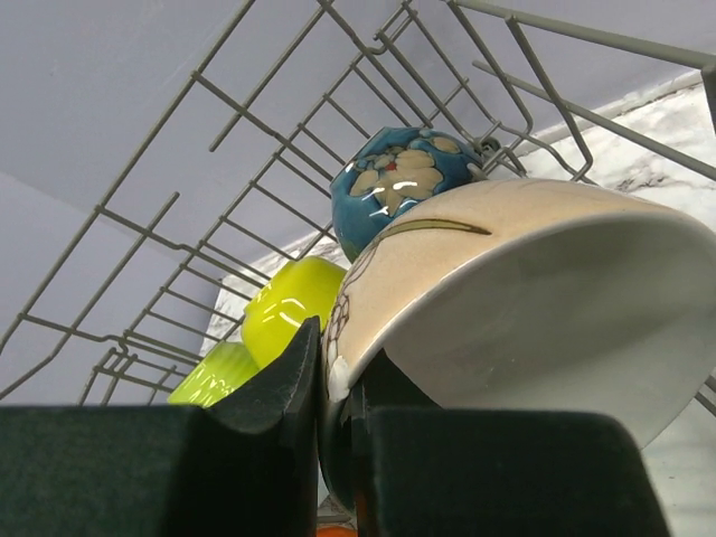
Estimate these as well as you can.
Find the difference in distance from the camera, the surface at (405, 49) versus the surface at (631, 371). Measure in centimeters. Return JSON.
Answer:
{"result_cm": 19.1}
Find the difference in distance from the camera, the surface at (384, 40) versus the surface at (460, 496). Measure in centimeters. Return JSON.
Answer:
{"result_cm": 28.3}
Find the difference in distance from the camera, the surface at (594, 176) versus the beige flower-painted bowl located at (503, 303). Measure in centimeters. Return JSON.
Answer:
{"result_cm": 17.1}
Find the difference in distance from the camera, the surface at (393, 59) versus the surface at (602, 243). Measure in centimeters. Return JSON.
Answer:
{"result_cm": 20.9}
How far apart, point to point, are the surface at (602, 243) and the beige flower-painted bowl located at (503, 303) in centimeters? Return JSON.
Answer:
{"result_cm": 4.3}
